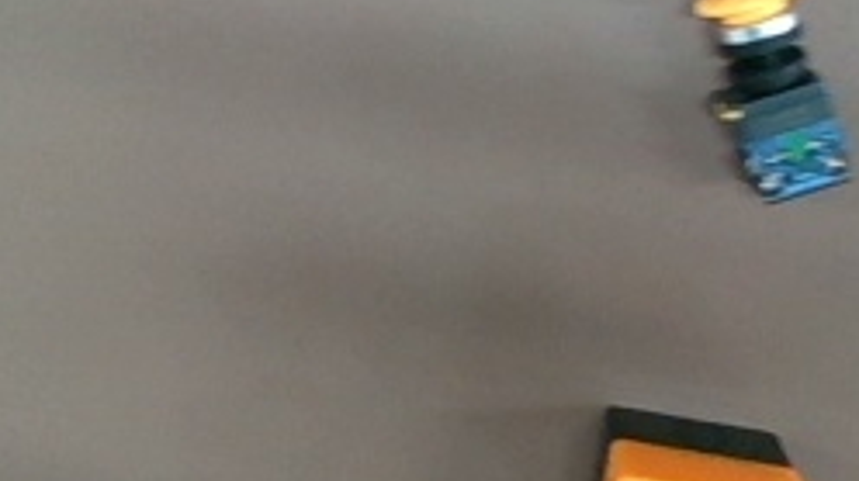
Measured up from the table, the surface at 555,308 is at 0.0 centimetres.
